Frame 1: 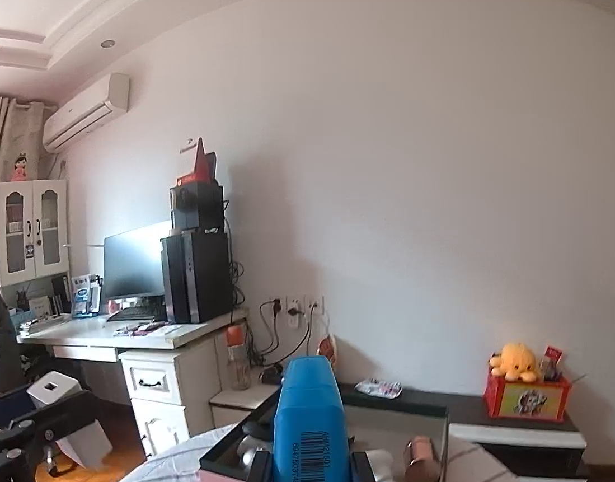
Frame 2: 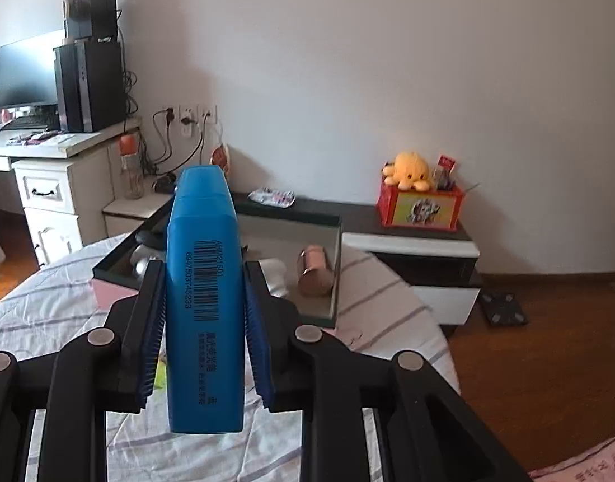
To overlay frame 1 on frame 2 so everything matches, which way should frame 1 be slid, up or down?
up
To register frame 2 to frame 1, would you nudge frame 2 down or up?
down
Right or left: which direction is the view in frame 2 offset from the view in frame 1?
right
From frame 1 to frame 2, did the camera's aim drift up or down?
down
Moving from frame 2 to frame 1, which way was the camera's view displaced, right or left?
left
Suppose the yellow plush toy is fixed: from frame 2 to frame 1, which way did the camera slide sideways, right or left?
left
